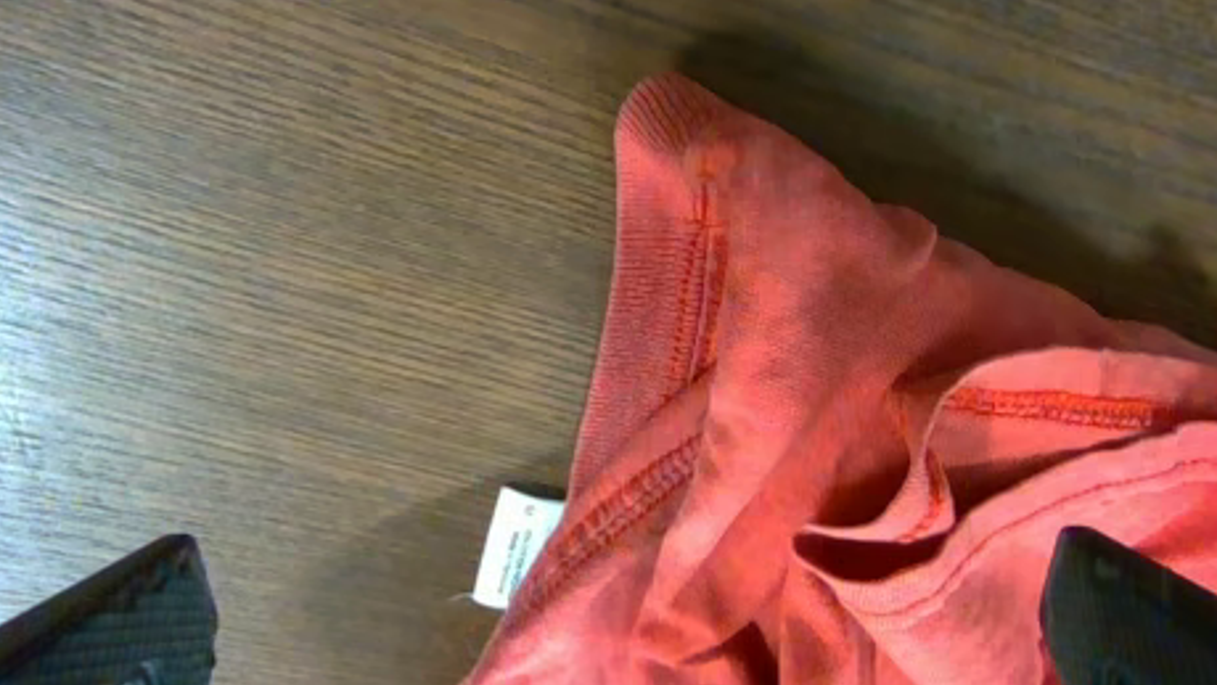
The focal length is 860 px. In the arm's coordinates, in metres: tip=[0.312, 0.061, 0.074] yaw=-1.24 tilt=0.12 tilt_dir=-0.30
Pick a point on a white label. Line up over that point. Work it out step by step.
White label: pixel (530, 514)
Going straight down, the gripper lands at: (601, 289)
Gap right in the picture ~ -0.016 m
Gap up in the picture ~ -0.055 m
Picture right, in the arm's axes = (cos(yaw), sin(yaw)) = (cos(-1.24), sin(-1.24)) = (0.325, -0.946)
Picture up, in the arm's axes = (-sin(yaw), cos(yaw)) = (0.946, 0.325)
Move = gap right * picture right + gap up * picture up = -0.016 * (0.325, -0.946) + (-0.055) * (0.946, 0.325) = (-0.057, -0.003) m
Target = tip + move = (0.312, 0.061) + (-0.057, -0.003) = (0.255, 0.058) m
Length of the move = sqrt((-0.057)**2 + (-0.003)**2) = 0.057 m
Lined up already (within 0.02 m)? 0.057 >= 0.02, so no
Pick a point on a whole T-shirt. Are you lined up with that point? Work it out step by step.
Whole T-shirt: pixel (871, 408)
Going straight down, the gripper lands at: (601, 289)
Gap right in the picture ~ 0.047 m
Gap up in the picture ~ -0.009 m
Picture right, in the arm's axes = (cos(yaw), sin(yaw)) = (cos(-1.24), sin(-1.24)) = (0.325, -0.946)
Picture up, in the arm's axes = (-sin(yaw), cos(yaw)) = (0.946, 0.325)
Move = gap right * picture right + gap up * picture up = 0.047 * (0.325, -0.946) + (-0.009) * (0.946, 0.325) = (0.007, -0.047) m
Target = tip + move = (0.312, 0.061) + (0.007, -0.047) = (0.319, 0.014) m
Length of the move = sqrt(0.007**2 + (-0.047)**2) = 0.048 m
Lined up (within 0.02 m)? 0.048 >= 0.02, so no
